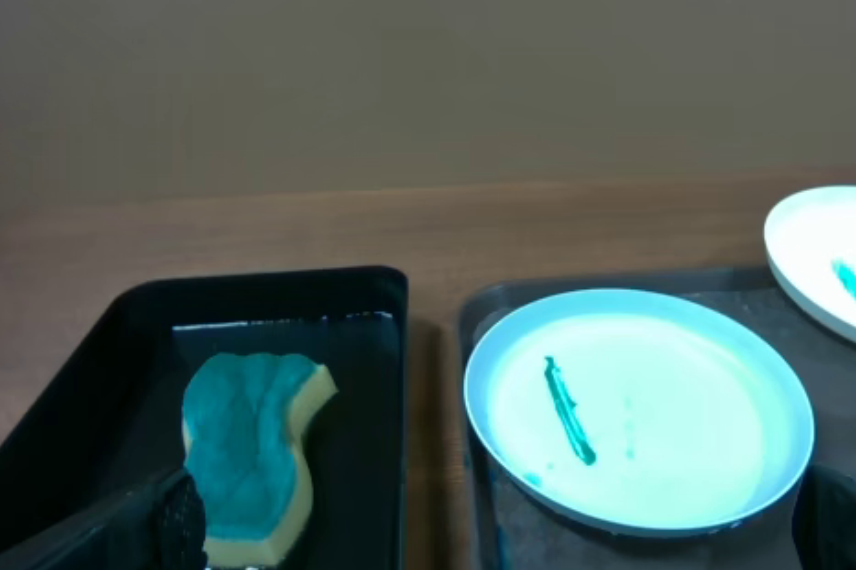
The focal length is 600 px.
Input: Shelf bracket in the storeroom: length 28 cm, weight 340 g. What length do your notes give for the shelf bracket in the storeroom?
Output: The shelf bracket is listed as 28 cm long.
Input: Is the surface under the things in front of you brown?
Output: Yes, it is.
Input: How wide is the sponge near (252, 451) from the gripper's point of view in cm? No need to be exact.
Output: 6 centimeters
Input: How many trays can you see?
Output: Two trays
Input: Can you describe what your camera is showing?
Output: A sponge with a teal top and pale yellow sides sits in a black tray on a brown surface, beside a dark grey tray holding a pale round plate with a teal streak on it, with part of another white dish at the right edge.
